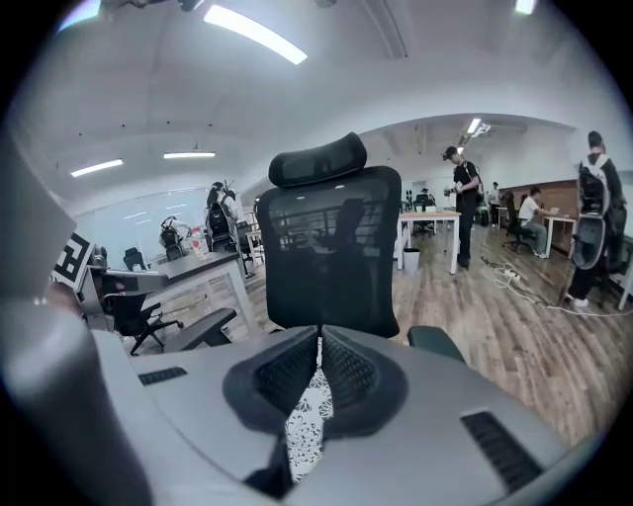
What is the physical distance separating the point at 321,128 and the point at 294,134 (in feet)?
2.005

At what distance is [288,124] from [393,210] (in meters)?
3.108

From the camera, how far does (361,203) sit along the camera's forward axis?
0.420 metres

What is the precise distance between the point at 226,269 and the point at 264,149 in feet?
11.081

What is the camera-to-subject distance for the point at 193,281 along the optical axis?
0.488 meters

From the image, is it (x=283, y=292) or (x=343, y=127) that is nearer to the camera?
(x=283, y=292)

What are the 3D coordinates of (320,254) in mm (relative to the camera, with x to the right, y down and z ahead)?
(7, 10, 466)

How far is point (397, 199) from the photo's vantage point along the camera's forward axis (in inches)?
15.14

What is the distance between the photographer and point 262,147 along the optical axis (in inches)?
113.33

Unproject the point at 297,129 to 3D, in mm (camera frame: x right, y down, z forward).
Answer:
(-396, -2243, 2301)

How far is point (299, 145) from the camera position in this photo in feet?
8.035

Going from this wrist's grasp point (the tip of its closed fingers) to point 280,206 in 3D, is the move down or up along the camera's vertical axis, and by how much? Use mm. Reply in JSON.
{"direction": "up", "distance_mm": 218}

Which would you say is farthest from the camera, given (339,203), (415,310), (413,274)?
(413,274)

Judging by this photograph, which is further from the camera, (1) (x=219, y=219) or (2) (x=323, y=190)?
(1) (x=219, y=219)

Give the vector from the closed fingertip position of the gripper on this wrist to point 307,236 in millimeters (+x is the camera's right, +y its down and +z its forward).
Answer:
(-31, -101, 377)

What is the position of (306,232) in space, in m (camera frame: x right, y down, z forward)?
(-0.041, -0.061, 0.484)

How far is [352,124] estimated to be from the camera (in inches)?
71.85

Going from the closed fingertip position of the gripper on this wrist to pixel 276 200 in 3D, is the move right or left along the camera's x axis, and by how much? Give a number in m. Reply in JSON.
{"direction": "left", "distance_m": 0.150}

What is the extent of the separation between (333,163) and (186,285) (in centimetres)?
70.8

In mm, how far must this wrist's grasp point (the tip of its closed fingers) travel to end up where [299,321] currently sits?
438

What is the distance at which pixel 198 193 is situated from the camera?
11.436 ft

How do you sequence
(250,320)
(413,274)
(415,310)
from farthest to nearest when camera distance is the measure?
(413,274) → (415,310) → (250,320)

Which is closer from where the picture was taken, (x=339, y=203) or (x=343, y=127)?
(x=339, y=203)

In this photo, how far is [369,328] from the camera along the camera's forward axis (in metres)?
0.412

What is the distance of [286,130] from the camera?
2407 millimetres

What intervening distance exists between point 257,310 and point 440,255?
265.2 centimetres

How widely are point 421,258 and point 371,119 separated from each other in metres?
2.185
